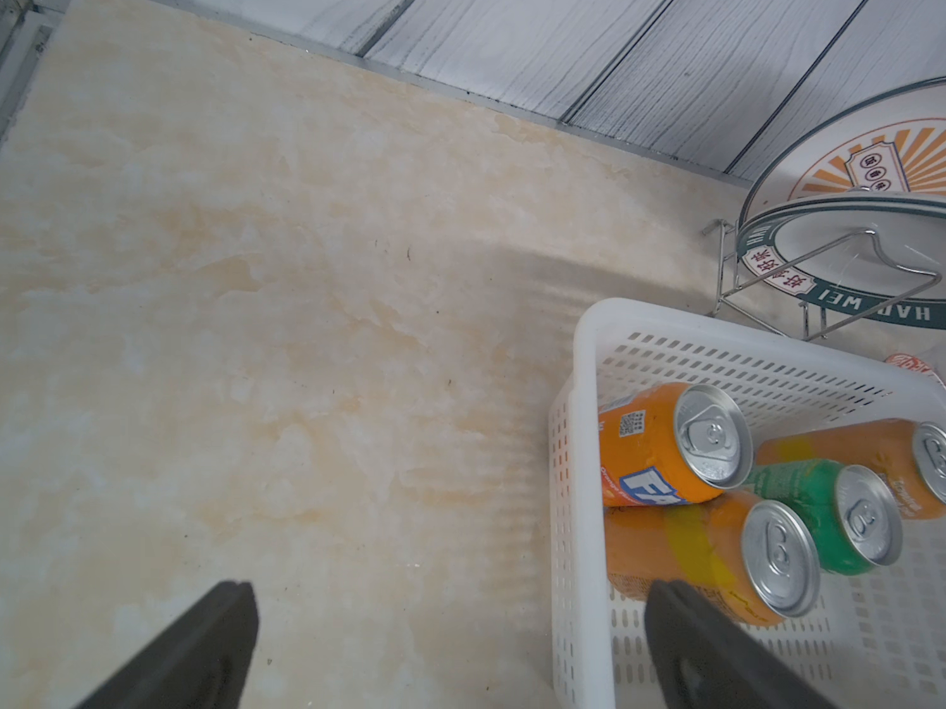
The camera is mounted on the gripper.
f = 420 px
Dragging a cursor across the photo from the left edge to the right edge, which would it pass first, the green can near (839, 496) or the orange can near (674, 431)?
the orange can
Would it be wrong to say the orange can near (674, 431) is in the right half of the picture?
no
Which image half, right or left, should the arm drop a lid in so it shares a side with the green can near (839, 496)?
right
Of right or left, which half of the picture contains the part of the basket near (915, 634)?
right
To slide the basket near (915, 634) to the nearest side edge of the photo, which way should it move, left or right?
right
